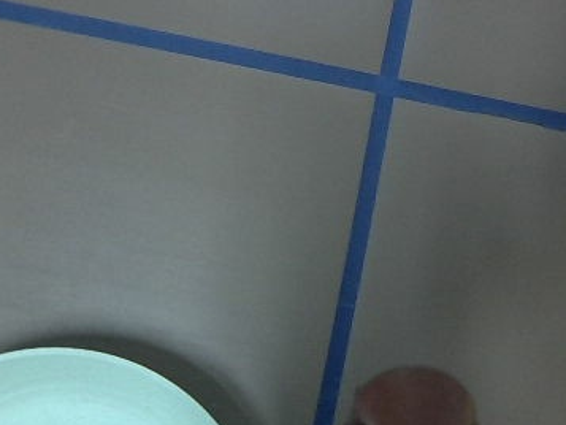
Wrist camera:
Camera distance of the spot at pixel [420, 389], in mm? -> 150 mm
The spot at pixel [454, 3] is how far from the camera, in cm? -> 39.1 cm
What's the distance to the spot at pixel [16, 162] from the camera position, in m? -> 0.396 m
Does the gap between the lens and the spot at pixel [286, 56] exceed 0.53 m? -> no
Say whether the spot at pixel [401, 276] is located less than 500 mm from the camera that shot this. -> yes
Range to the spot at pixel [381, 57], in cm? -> 39.1 cm
